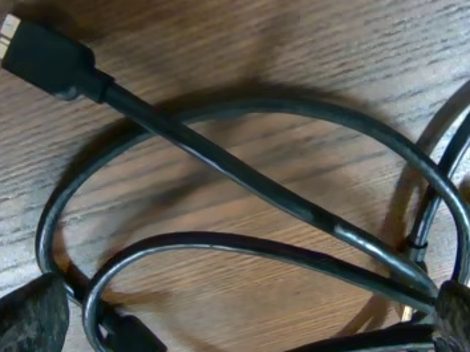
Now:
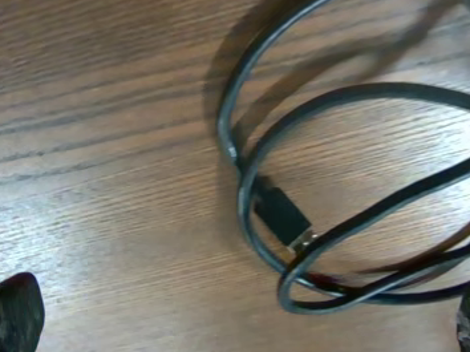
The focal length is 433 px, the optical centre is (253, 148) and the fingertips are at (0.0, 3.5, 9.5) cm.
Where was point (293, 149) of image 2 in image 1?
[136, 279]
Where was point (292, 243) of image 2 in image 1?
out of view
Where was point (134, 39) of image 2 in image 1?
out of view
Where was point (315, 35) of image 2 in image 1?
[119, 181]
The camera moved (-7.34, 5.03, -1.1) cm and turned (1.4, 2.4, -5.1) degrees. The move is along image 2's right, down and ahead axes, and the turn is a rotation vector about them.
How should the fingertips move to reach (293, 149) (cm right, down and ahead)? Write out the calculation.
Match in image 1: (136, 279)
Lens distortion: small
Corrected for the turn = (136, 279) rotated by (-1.4, -2.4, 5.1) degrees = (103, 280)
Shift in x = 103 - 293 = -190 px
Pixels from centre = 103 - 253 = -150 px
Depth = (focal length · move right - pixels from centre · move ahead) / shift = (433 · (-7.34) - (-150) · (-1.1)) / (-190) = (-3178.22 - 165) / (-190) = -3343.22 / (-190) = 17.6 cm
Right of the camera = (x - centre x) · depth / focal length = (293 - 253) · 17.6 / 433 = 1.6 cm
Down from the camera = (y - centre y) · depth / focal length = (149 - 148) · 17.6 / 433 = 0.0 cm
Offset = (right, down, depth) - fingertips = (1.6, 0.0, 17.6) - (0.0, 3.5, 9.5) = (1.6, -3.5, 8.1) cm
Between the fingers? no
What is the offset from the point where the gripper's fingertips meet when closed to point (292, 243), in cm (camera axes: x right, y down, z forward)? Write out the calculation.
Match in image 1: out of view, so can't triangulate
Depth by eye ≈ 17.7 cm
Right of the camera = (x - centre x) · depth / focal length = (292 - 253) · 17.7 / 433 = 1.6 cm
Down from the camera = (y - centre y) · depth / focal length = (243 - 148) · 17.7 / 433 = 3.9 cm
Offset = (right, down, depth) - fingertips = (1.6, 3.9, 17.7) - (0.0, 3.5, 9.5) = (1.6, 0.4, 8.2) cm
Between the fingers? no
